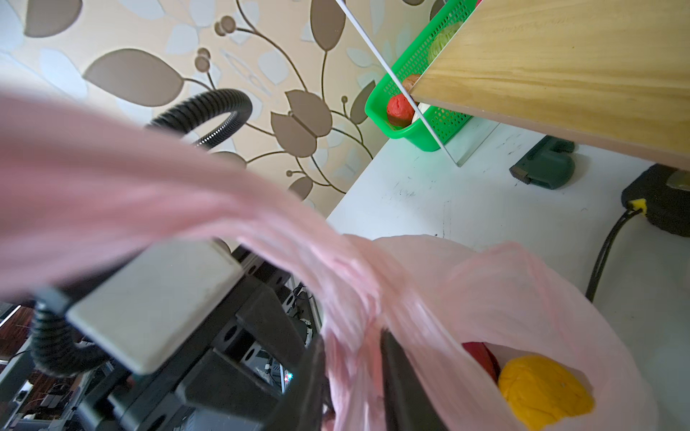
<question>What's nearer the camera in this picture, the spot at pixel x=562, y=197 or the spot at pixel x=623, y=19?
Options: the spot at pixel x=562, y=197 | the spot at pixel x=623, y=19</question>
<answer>the spot at pixel x=623, y=19</answer>
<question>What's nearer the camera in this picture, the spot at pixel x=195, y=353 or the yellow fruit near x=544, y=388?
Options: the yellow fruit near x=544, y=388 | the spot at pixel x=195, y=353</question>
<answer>the spot at pixel x=195, y=353</answer>
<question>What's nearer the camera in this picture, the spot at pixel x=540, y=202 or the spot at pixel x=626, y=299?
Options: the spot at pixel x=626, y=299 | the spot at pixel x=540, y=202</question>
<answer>the spot at pixel x=626, y=299</answer>
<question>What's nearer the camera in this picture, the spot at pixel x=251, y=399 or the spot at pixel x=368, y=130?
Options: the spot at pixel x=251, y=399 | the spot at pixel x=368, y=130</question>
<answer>the spot at pixel x=251, y=399</answer>
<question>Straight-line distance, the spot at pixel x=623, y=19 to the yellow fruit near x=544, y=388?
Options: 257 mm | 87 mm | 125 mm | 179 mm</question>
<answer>257 mm</answer>
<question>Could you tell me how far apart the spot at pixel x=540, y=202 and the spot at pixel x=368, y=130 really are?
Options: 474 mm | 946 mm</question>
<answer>474 mm</answer>
